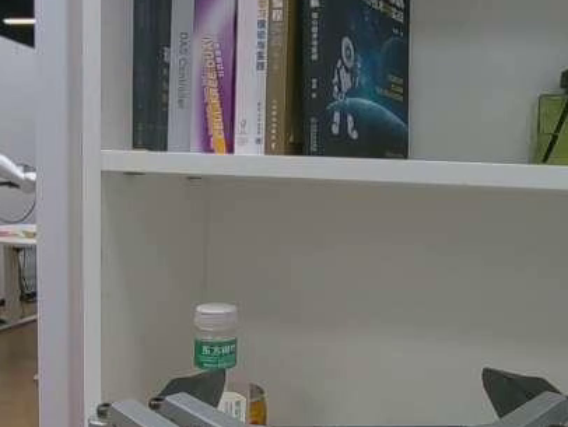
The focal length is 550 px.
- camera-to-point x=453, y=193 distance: 65.2 cm.
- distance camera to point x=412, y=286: 66.8 cm.
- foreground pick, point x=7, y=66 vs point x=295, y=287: Point x=295, y=287.
